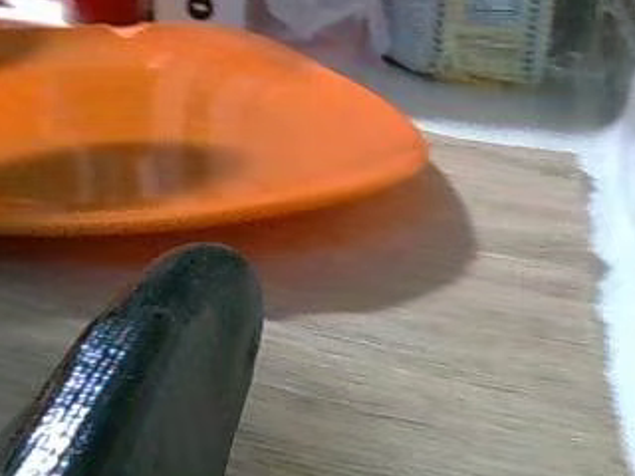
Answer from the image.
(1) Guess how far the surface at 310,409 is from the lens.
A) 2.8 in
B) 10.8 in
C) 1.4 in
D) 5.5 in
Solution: D
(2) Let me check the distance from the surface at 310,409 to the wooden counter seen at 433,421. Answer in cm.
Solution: 2.2 cm
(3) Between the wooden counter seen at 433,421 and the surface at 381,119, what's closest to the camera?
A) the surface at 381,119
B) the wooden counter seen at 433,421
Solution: B
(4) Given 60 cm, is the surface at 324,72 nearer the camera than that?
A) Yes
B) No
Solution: A
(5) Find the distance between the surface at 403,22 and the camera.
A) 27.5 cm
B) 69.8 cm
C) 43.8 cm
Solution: C
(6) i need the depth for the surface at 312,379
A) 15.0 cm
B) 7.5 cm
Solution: A
